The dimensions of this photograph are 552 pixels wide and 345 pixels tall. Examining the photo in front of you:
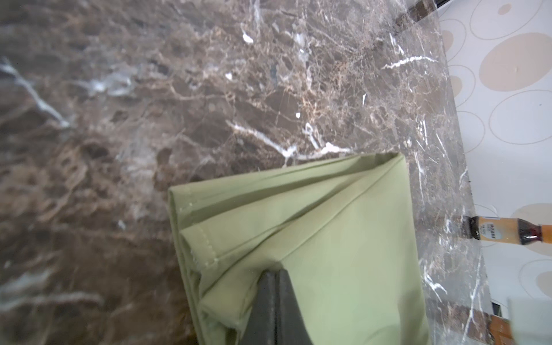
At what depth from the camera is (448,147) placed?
36.4cm

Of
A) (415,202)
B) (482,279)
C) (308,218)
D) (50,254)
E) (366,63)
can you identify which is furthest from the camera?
(482,279)

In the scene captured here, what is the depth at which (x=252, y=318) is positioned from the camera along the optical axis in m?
0.07

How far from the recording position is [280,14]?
145 mm

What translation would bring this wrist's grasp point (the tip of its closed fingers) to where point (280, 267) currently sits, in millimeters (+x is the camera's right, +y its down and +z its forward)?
(4, -6, 3)

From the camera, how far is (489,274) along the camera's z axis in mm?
448

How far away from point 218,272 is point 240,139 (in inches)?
2.59

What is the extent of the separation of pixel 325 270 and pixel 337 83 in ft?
0.48

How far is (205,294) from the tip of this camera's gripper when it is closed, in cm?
3.1

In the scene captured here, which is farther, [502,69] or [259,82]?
[502,69]

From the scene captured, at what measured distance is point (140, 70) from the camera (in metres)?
0.09

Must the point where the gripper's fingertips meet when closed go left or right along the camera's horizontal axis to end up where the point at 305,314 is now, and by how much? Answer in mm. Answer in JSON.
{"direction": "right", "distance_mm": 18}

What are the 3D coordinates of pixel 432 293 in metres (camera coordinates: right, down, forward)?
(0.203, 0.145, 0.247)

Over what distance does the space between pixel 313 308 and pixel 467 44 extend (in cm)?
67.3

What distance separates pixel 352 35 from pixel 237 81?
16.1 centimetres

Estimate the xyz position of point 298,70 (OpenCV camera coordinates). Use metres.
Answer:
(0.019, -0.074, 0.149)

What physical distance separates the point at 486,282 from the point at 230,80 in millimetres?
640

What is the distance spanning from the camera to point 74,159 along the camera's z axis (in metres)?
0.07

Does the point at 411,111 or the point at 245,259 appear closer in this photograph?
the point at 245,259

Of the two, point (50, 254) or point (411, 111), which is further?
point (411, 111)

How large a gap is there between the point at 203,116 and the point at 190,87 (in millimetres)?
15

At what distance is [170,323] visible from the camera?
8.3cm

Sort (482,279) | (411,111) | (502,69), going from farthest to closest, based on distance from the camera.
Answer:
(502,69) > (482,279) > (411,111)

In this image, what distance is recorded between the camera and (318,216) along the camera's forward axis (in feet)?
0.38

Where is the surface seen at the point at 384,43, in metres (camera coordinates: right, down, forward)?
(0.144, -0.156, 0.250)

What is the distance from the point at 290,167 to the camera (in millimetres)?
126

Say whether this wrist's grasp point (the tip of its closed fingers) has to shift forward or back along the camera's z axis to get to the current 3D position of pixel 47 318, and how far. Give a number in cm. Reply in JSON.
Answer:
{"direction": "back", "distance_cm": 3.0}
